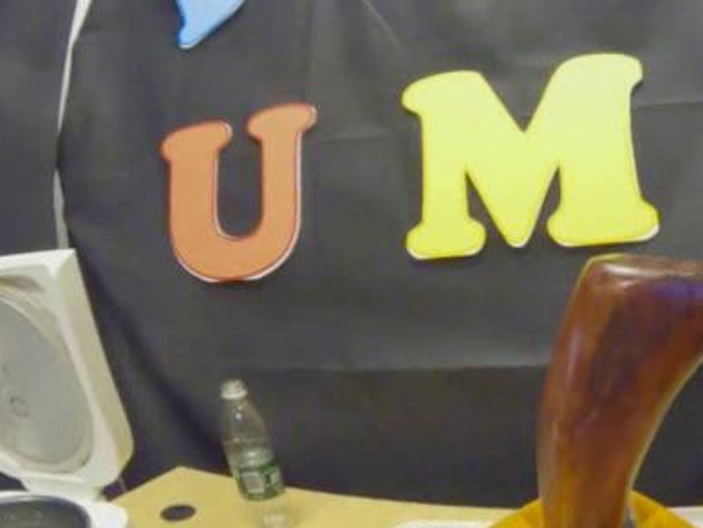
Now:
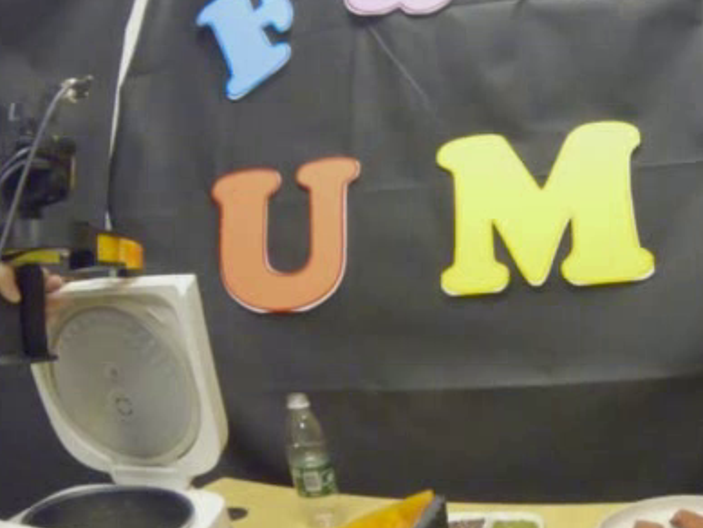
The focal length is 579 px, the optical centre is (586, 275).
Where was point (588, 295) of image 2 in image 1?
[578, 258]
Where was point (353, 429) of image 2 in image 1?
[314, 414]
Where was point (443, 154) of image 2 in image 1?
[410, 95]
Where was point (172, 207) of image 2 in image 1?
[121, 168]
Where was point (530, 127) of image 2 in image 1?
[511, 61]
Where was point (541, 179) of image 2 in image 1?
[523, 122]
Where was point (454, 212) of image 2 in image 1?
[422, 162]
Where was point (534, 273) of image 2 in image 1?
[515, 232]
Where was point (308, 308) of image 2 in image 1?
[260, 276]
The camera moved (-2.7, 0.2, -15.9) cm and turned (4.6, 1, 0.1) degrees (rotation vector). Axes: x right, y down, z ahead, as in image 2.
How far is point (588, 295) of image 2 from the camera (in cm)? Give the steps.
Match in image 1: (578, 258)
Lens distortion: small
Without the rotation = (578, 258) rotated by (-4.6, -1, -0.1) degrees = (568, 305)
Shift in x = 568 − 588 = -20 px
Pixels from centre = 568 − 586 = -18 px
Depth = (focal length × move right − pixels from centre × move ahead) ÷ shift = (579 × (-2.7) − (-18) × (-15.9)) ÷ (-20) = (-1563.3 − 286.2) ÷ (-20) = -1849.5 ÷ (-20) = 92.5 cm
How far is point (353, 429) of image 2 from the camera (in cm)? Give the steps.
Match in image 1: (314, 414)
Lens distortion: too large to triangulate
Depth by eye ≈ 93.9 cm
